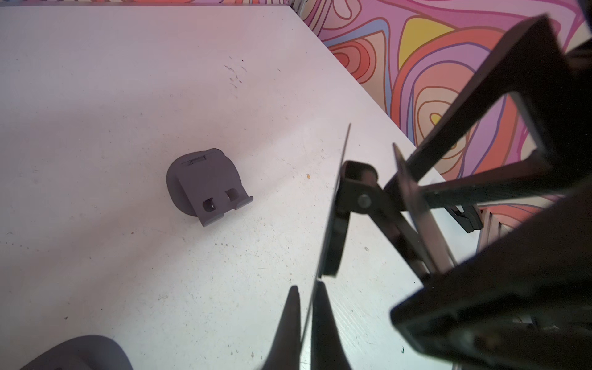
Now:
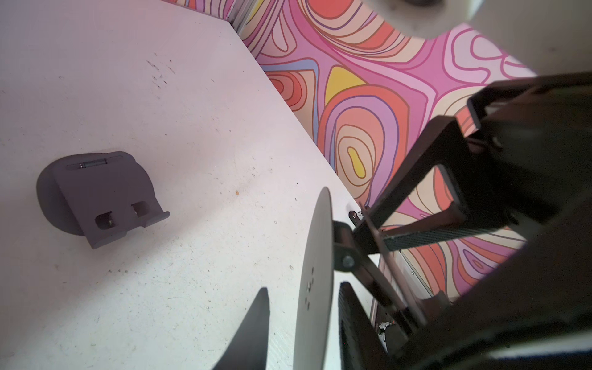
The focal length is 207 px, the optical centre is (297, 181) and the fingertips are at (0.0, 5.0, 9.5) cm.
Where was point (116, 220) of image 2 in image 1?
[216, 204]
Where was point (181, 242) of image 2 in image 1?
[264, 222]
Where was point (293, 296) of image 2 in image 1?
[369, 277]
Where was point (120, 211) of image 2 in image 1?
[218, 197]
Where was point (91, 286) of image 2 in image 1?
[205, 254]
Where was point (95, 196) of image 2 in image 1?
[201, 186]
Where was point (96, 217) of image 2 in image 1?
[203, 202]
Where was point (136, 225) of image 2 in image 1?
[230, 208]
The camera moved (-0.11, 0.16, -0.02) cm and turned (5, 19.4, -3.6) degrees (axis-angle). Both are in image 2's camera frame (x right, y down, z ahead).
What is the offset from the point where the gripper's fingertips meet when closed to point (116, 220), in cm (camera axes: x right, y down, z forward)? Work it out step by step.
In image 1: (216, 204)
Lens distortion: small
With the camera's turn undone = (216, 204) rotated by (-5, -19.4, 3.6) degrees = (114, 221)
Disparity in x = 114 - 116 = -2 px, too small to triangulate
Estimated depth ~ 19.0 cm
Right of the camera ~ -16.7 cm
Down from the camera ~ 3.3 cm
Offset = (right, down, depth) - fingertips = (-16.7, 3.3, 19.0) - (0.0, 5.0, 9.5) = (-16.7, -1.7, 9.5) cm
Between the fingers? no
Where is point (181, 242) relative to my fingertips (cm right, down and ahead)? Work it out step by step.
In image 1: (264, 222)
Lens distortion: small
With the camera's turn undone = (264, 222) rotated by (-5, -19.4, 3.6) degrees = (179, 243)
Disparity in x = 179 - 181 = -2 px, too small to triangulate
Estimated depth ~ 23.2 cm
Right of the camera ~ -13.0 cm
Down from the camera ~ 6.4 cm
Offset = (right, down, depth) - fingertips = (-13.0, 6.4, 23.2) - (0.0, 5.0, 9.5) = (-13.0, 1.4, 13.7) cm
Between the fingers? no
